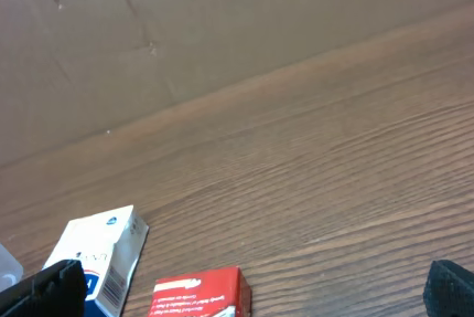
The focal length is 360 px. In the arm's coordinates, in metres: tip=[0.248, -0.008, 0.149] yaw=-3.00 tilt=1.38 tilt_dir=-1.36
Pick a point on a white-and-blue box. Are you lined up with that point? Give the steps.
White-and-blue box: at (99, 250)
Spot straight below the gripper: below the image
Error right in the image ≈ -0.184 m
Error up in the image ≈ 0.147 m
Image right, in the arm's axes = (cos(yaw), sin(yaw)) = (cos(-3.00), sin(-3.00)) = (-0.990, -0.141)
Image up, in the arm's axes = (-sin(yaw), cos(yaw)) = (0.141, -0.990)
Move = error right × image right + error up × image up = -0.184 × (-0.990, -0.141) + 0.147 × (0.141, -0.990) = (0.203, -0.120) m
New position = tip + move = (0.248, -0.008) + (0.203, -0.120) = (0.451, -0.128) m
Distance to move = √(0.203² + (-0.120)²) = 0.236 m
Lined up (within 0.02 m)? 0.236 ≥ 0.02, so no
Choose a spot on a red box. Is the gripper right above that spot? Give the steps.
Red box: at (194, 310)
Spot straight below the gripper: below the image
Error right in the image ≈ -0.084 m
Error up in the image ≈ 0.078 m
Image right, in the arm's axes = (cos(yaw), sin(yaw)) = (cos(-3.00), sin(-3.00)) = (-0.990, -0.141)
Image up, in the arm's axes = (-sin(yaw), cos(yaw)) = (0.141, -0.990)
Move = error right × image right + error up × image up = -0.084 × (-0.990, -0.141) + 0.078 × (0.141, -0.990) = (0.094, -0.065) m
New position = tip + move = (0.248, -0.008) + (0.094, -0.065) = (0.342, -0.073) m
Distance to move = √(0.094² + (-0.065)²) = 0.114 m
Lined up (within 0.02 m)? 0.114 ≥ 0.02, so no
